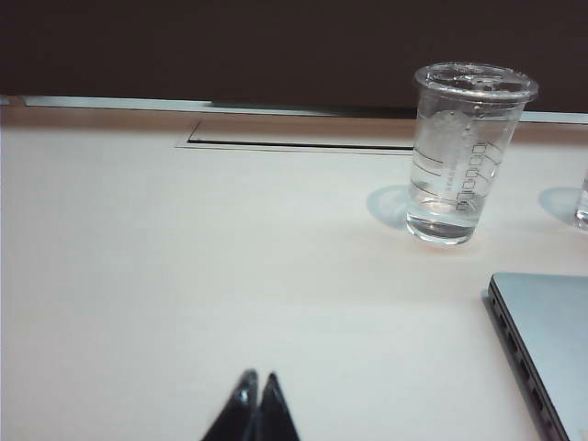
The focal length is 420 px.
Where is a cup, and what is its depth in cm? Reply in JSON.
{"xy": [472, 103], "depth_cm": 31.0}
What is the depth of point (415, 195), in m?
0.39
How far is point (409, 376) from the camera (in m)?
0.27
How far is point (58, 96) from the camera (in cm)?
70.0
